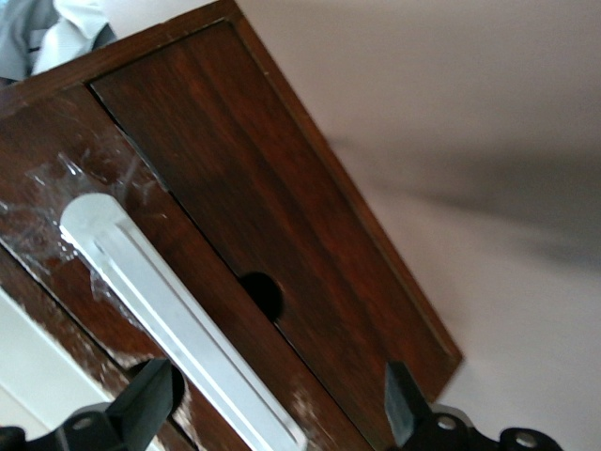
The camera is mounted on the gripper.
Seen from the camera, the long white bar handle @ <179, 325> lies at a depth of 0.202 m.
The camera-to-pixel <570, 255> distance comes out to 0.195 m.
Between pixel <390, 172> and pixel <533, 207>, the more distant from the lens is pixel <390, 172>.
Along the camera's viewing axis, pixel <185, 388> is 0.221 m out.
